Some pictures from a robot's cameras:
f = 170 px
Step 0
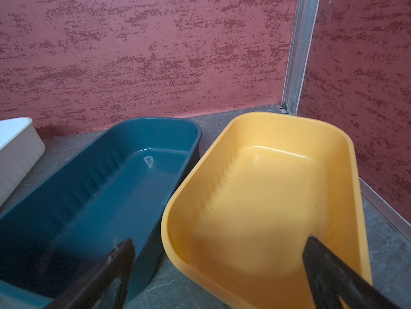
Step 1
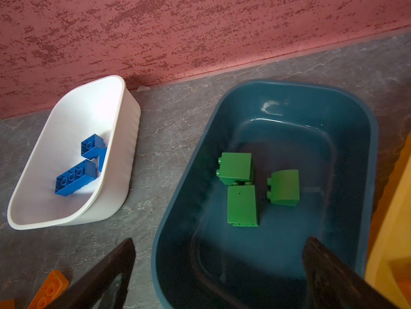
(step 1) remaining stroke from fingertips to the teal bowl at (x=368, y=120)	93 mm
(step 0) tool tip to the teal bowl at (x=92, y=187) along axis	149 mm
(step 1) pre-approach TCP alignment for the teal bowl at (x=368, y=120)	Right by 144 mm, up by 38 mm
